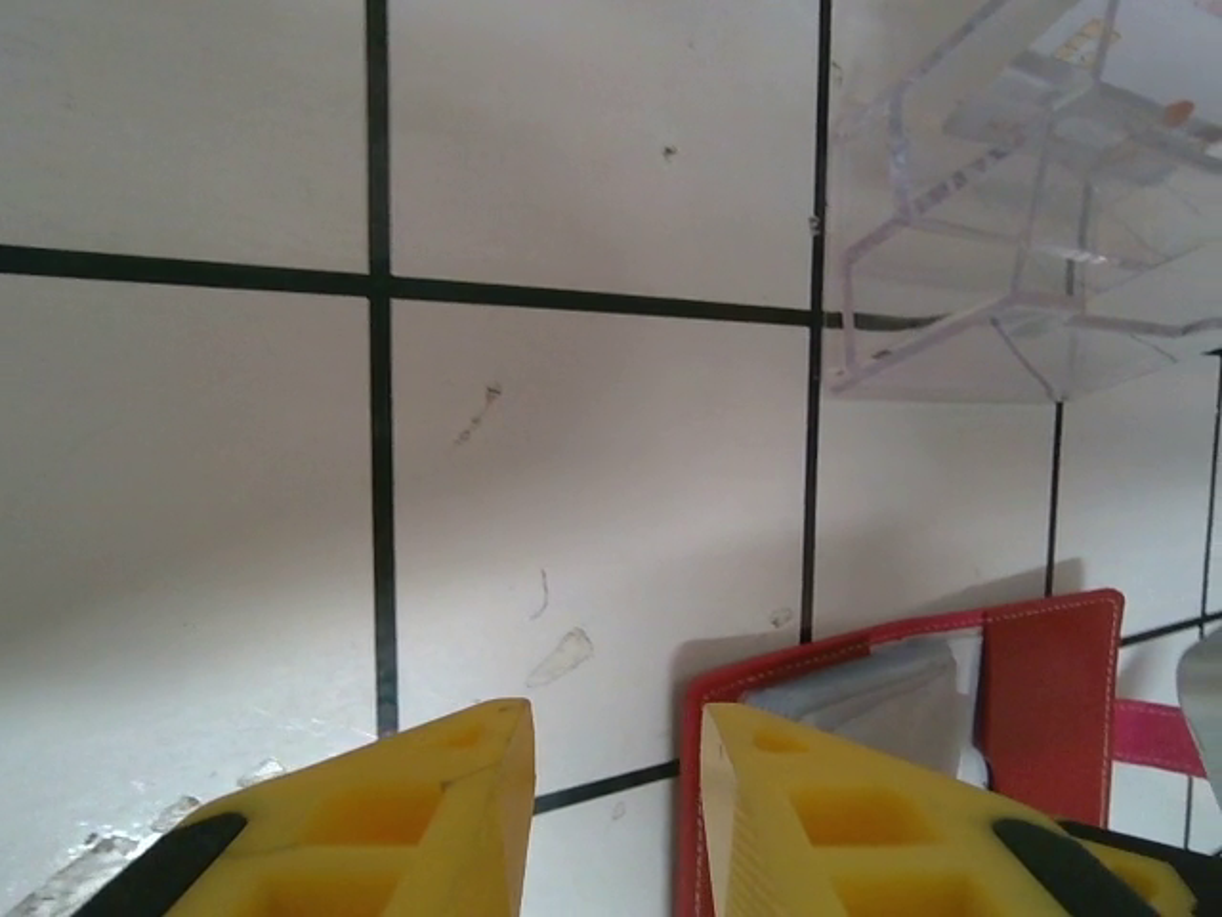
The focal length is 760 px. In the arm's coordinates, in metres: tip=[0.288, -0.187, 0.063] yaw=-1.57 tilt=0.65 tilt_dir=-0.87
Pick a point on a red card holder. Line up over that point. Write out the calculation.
Red card holder: at (1051, 717)
Going straight down, the gripper lands at: (468, 631)
Error right in the image ≈ 0.177 m
Error up in the image ≈ -0.048 m
Image right, in the arm's axes = (cos(yaw), sin(yaw)) = (cos(-1.57), sin(-1.57)) = (0.001, -1.000)
Image up, in the arm's axes = (-sin(yaw), cos(yaw)) = (1.000, 0.001)
Move = error right · image right + error up · image up = 0.177 · (0.001, -1.000) + (-0.048) · (1.000, 0.001) = (-0.048, -0.177) m
Target = tip + move = (0.288, -0.187) + (-0.048, -0.177) = (0.240, -0.364) m
Distance to move = √((-0.048)² + (-0.177)²) = 0.183 m
Already lined up (within 0.02 m)? 0.183 ≥ 0.02, so no
